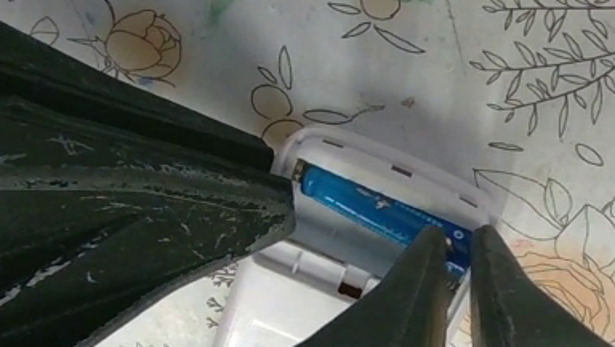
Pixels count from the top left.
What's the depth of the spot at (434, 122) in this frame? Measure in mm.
The camera is separated from the spot at (434, 122) by 156 mm.
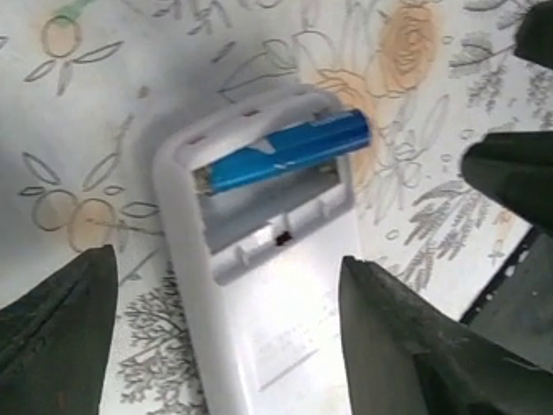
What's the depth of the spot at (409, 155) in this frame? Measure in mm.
The camera is separated from the spot at (409, 155) by 231 mm.
